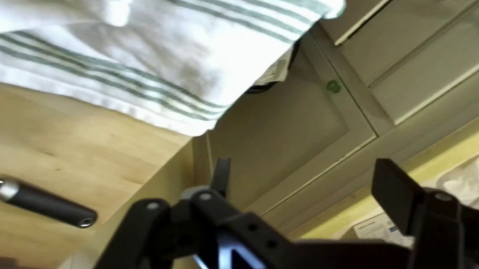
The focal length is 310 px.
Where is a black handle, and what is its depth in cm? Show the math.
Position in the image: (49, 203)
Opposite edges: (40, 214), (48, 191)
Span in pixels = √((48 - 40)² + (214 - 191)²) = 24 px
True span ≈ 3.3 cm
Distance from the camera = focal length · true span / span in pixels = 310 · 3.3 / 24 = 42.6 cm
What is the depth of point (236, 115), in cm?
102.5
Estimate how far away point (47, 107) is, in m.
0.30
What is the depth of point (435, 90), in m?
0.59
